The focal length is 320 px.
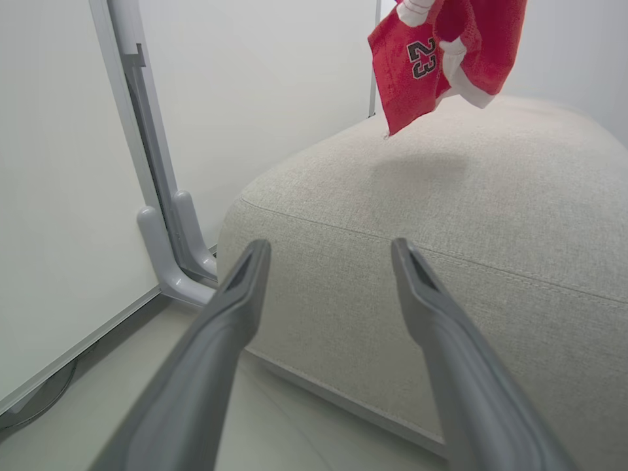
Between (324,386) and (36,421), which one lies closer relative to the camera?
(324,386)

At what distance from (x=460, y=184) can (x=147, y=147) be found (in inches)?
20.72

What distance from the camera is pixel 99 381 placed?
57.6 cm

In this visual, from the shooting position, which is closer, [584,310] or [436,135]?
[584,310]

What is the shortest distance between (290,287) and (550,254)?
0.255 metres

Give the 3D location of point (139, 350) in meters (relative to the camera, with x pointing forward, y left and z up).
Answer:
(0.631, 0.330, -0.219)

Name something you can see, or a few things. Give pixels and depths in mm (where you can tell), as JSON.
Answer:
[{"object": "seat", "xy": [509, 261], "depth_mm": 260}, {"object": "red garment", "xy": [437, 52]}]

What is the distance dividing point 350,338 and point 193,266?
0.485m

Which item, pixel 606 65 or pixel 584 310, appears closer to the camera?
pixel 584 310

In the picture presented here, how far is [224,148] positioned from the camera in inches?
28.69

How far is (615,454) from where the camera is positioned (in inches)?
9.42

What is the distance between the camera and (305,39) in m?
0.876

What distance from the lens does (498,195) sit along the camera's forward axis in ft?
1.040

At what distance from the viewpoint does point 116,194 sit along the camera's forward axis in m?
0.546

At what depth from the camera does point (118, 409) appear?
20.98 inches

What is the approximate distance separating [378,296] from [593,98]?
1185mm

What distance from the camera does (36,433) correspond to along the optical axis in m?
0.501

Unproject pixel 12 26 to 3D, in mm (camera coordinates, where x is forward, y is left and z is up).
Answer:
(374, 358, 248)
